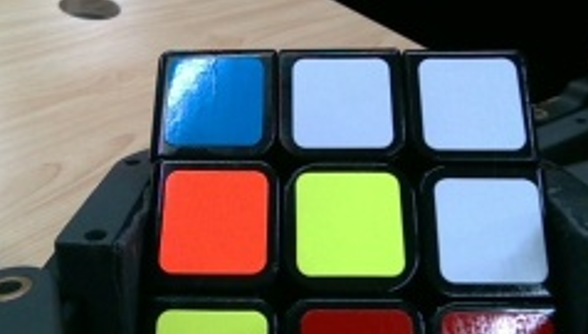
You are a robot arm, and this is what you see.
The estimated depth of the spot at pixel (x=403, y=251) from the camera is 8.5 cm.
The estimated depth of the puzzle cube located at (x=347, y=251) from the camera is 8.5 cm.
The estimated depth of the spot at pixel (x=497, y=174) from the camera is 9.0 cm.
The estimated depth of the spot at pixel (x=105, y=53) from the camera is 39.2 cm.
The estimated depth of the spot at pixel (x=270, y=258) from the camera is 8.4 cm.
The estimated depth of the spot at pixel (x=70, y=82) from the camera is 35.2 cm.
